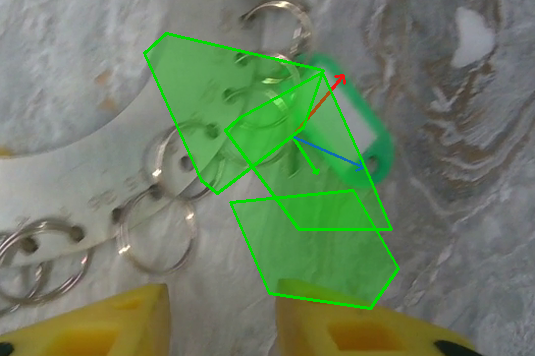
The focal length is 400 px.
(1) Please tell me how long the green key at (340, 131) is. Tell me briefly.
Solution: 43 millimetres.
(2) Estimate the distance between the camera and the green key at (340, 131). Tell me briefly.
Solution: Approximately 126 millimetres.
